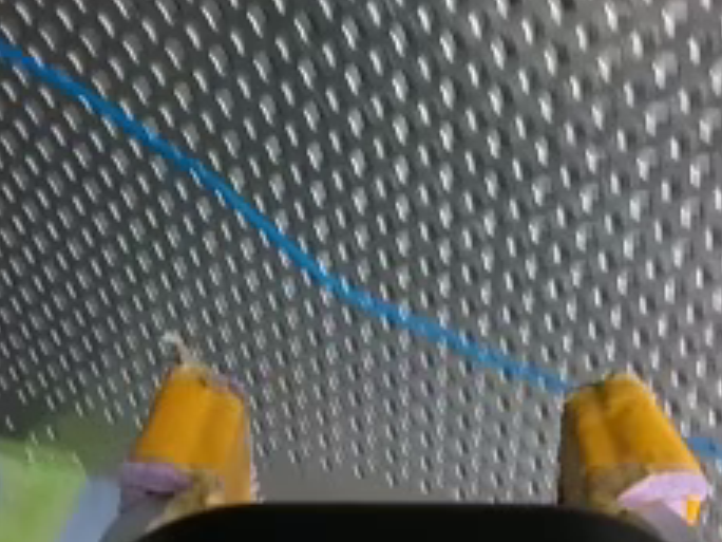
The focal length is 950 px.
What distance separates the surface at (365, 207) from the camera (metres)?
0.43 m
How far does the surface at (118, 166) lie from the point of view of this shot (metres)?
0.46 m
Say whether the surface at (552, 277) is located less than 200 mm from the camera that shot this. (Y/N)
N
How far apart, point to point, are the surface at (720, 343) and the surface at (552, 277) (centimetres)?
8 cm
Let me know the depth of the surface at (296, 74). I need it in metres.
0.40 m
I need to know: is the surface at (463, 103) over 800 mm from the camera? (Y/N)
N
